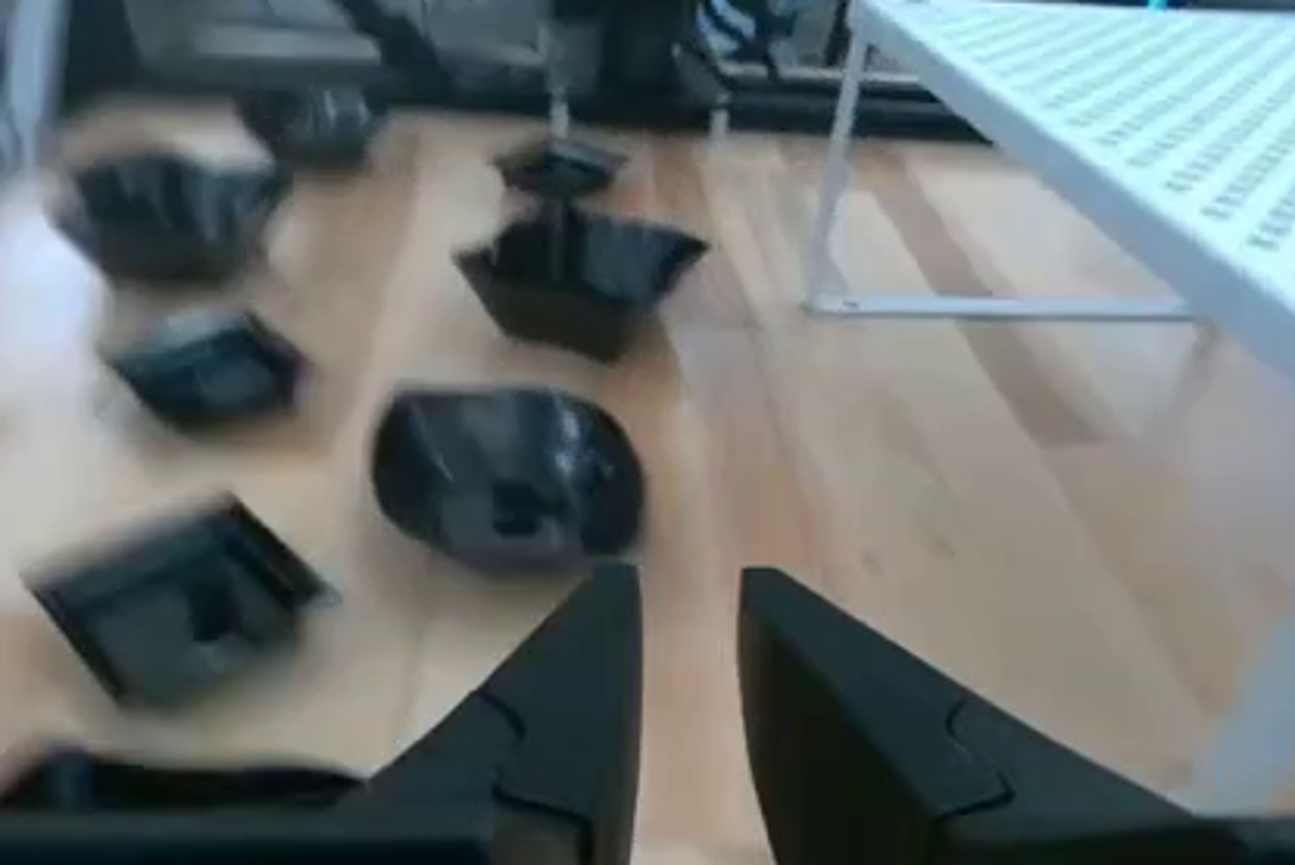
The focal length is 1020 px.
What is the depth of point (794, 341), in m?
0.449
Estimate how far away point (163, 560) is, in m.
0.296
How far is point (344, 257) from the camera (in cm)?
49.3
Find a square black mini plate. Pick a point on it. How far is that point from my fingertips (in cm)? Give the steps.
Where the fingertips would meet: at (693, 608), depth ≈ 10.9 cm
Square black mini plate: at (188, 601), depth ≈ 28.7 cm
Ahead = object depth - fingertip depth = 28.7 - 10.9 = 17.8 cm
Right of the fingertips ≈ -12.5 cm
Down from the fingertips ≈ 2.9 cm
Total distance = √(ahead² + right² + down²) = √(17.8² + (-12.5)² + 2.9²) = 21.9 cm
